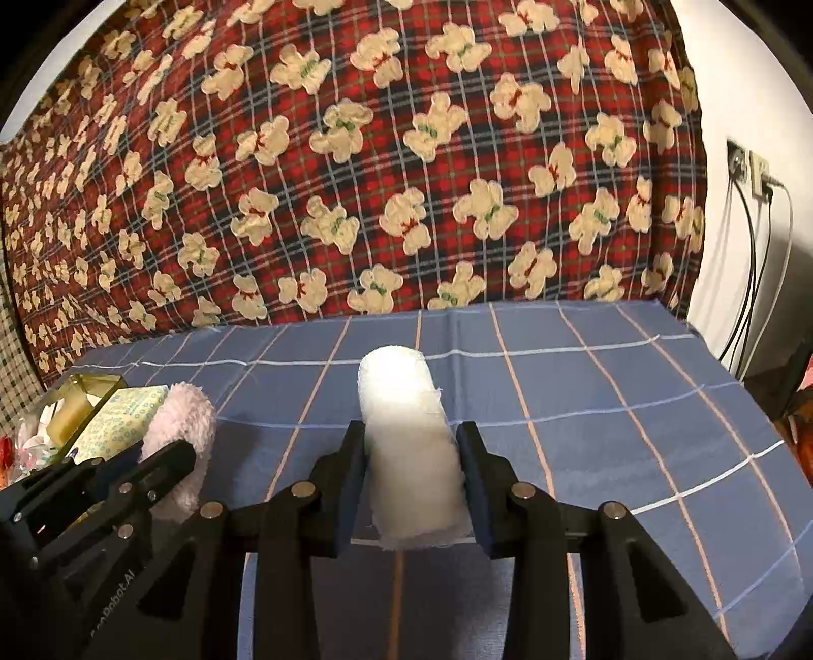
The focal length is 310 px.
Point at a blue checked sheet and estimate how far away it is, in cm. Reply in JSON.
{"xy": [602, 402], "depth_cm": 21.8}
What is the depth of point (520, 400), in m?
0.236
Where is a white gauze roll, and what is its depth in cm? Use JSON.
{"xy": [413, 461], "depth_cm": 9.8}
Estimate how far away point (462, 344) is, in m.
0.315
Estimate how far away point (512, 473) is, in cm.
8.7
